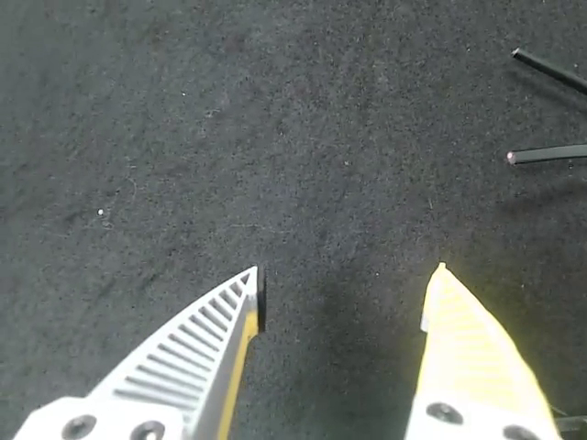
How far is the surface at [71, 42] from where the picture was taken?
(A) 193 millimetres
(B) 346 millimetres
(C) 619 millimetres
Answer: (A) 193 millimetres
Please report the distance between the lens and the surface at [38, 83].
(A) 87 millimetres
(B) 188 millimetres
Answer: (B) 188 millimetres
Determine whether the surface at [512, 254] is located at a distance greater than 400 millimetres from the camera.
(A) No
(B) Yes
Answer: (A) No
